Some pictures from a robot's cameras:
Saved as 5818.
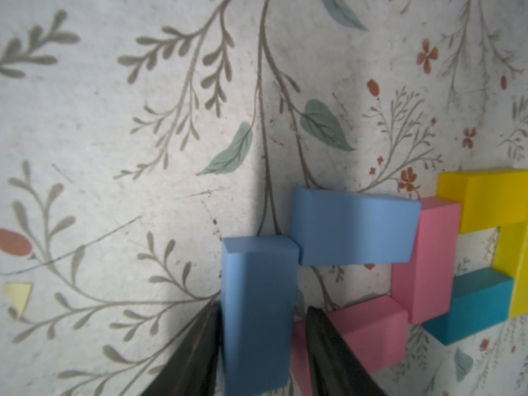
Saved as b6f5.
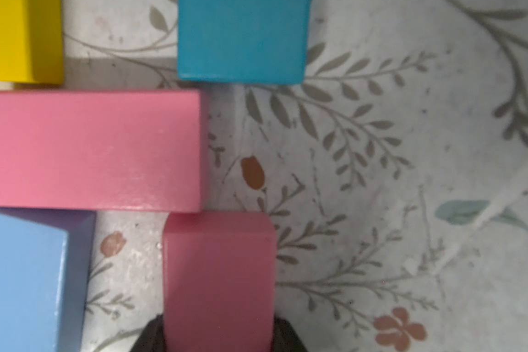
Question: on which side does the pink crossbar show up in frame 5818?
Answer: Right

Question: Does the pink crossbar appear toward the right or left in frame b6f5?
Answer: Left

